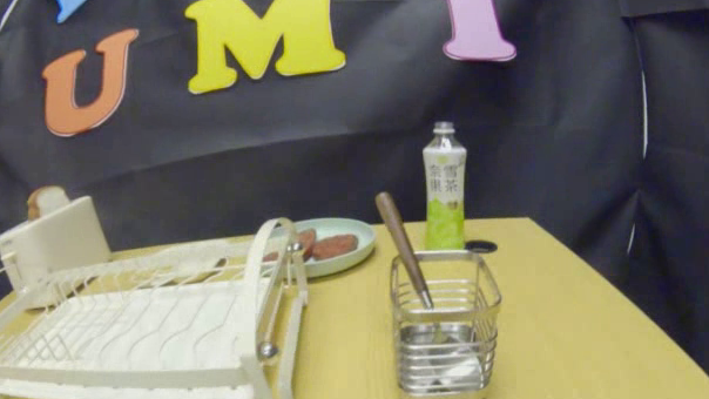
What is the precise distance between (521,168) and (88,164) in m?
1.025

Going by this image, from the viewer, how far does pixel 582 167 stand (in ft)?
2.465

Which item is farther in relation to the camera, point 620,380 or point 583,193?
point 583,193

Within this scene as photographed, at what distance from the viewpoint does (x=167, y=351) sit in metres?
0.328

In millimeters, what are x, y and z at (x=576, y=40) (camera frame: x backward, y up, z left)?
(-691, 471, -476)

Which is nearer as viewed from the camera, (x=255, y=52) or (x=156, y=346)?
(x=156, y=346)

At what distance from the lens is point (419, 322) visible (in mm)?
232

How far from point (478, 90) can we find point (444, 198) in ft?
1.231

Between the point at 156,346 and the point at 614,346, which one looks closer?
the point at 614,346

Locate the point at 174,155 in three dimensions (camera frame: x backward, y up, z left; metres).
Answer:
(-0.786, 0.138, 0.404)

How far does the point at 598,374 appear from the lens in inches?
9.22

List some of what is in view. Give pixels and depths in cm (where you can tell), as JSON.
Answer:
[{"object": "green-labelled bottle", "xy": [443, 190], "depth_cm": 50.8}, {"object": "white toaster", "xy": [52, 236]}, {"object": "white wire dish rack", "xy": [150, 332]}, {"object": "wooden table", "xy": [630, 391], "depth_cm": 20.3}, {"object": "metal wire basket", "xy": [443, 346]}, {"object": "spoon", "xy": [403, 248], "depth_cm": 29.2}]

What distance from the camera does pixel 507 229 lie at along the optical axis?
0.640 m

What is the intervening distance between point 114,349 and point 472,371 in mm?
382

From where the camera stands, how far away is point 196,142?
0.781 m

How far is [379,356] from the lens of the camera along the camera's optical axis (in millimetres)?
312

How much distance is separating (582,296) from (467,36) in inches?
24.69

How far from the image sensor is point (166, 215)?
0.811 meters
